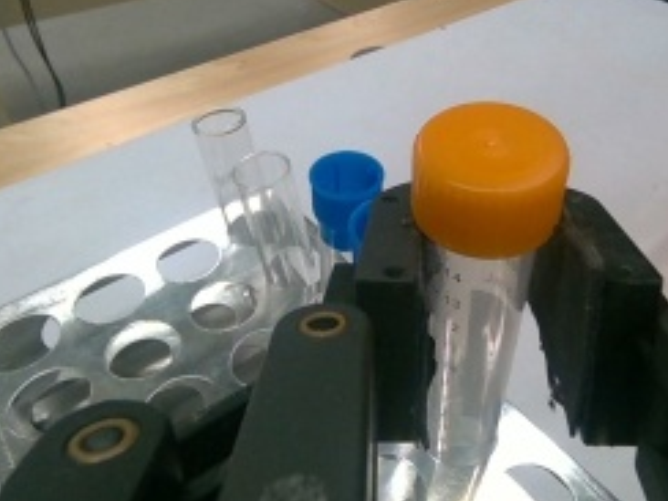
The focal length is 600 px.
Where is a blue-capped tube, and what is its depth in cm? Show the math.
Location: (343, 190)
Endpoints: (346, 151), (346, 250)
Span in pixels = 250 - 151 = 99 px
Physical span ≈ 2.2 cm
Depth = focal length × physical span / span in pixels = 600 × 2.2 / 99 = 13.3 cm
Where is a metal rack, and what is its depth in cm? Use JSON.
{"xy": [86, 349], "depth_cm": 15.4}
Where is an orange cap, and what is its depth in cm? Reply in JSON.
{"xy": [491, 176], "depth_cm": 7.9}
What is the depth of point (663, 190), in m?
0.330
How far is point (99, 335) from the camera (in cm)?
15.8
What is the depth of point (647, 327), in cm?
7.8
